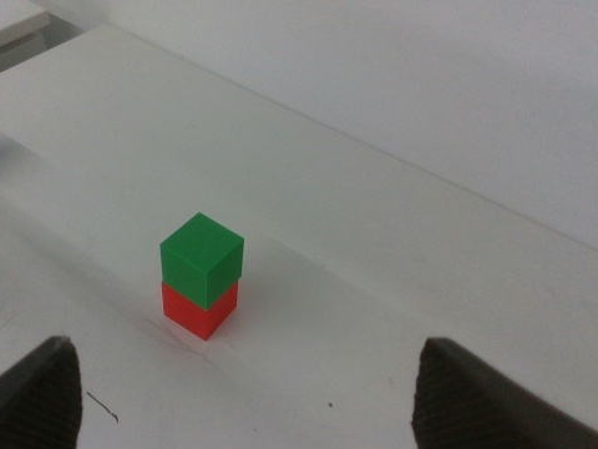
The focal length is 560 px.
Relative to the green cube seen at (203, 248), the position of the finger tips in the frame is lower.
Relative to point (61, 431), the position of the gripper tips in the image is higher.
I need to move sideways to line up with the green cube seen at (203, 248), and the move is 23 mm to the left.
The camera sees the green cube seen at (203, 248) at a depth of 453 mm.
